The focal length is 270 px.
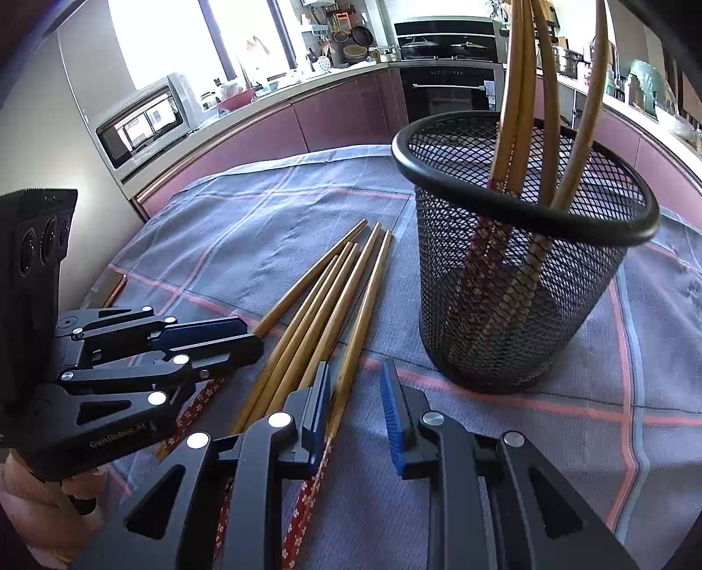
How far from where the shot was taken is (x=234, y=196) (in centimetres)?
29.8

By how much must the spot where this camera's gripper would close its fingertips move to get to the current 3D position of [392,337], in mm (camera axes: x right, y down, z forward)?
(19, -19, 6)

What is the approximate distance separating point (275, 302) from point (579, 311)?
0.16 m

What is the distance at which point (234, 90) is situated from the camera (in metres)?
0.97

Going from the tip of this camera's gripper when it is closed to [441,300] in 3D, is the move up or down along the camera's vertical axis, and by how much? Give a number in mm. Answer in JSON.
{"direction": "up", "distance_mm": 38}

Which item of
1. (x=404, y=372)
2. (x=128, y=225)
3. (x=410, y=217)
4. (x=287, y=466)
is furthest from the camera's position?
(x=128, y=225)

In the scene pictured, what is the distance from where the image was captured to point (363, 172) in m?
0.24

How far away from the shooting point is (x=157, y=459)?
109 mm

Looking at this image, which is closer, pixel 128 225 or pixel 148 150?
pixel 128 225

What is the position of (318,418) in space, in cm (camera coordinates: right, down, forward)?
(-1.1, 3.7, 8.0)

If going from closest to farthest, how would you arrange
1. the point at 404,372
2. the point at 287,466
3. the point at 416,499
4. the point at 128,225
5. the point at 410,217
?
the point at 287,466 < the point at 416,499 < the point at 404,372 < the point at 410,217 < the point at 128,225

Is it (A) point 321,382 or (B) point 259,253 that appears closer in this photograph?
(A) point 321,382

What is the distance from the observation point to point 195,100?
1.981ft

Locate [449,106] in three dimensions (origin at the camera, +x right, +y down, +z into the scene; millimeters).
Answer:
(763, -1554, 1609)

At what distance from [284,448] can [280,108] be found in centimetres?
107.7

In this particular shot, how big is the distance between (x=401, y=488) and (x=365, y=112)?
6.140 ft

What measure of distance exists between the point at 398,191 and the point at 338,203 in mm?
53

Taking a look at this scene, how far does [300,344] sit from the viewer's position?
5.40 inches

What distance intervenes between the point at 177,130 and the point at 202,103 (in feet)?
2.06

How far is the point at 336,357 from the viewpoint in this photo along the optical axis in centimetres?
13.4

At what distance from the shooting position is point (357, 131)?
1361 mm

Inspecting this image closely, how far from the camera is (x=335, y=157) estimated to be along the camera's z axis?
0.28 m

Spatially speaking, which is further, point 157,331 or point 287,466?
point 157,331

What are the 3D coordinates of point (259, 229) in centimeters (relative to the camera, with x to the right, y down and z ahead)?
(-8.4, -6.6, 22.6)

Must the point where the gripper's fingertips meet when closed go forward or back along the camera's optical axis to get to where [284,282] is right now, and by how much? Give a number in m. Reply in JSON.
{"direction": "forward", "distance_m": 0.048}

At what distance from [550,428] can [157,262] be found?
368mm

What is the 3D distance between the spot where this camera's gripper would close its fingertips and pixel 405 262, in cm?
7.8
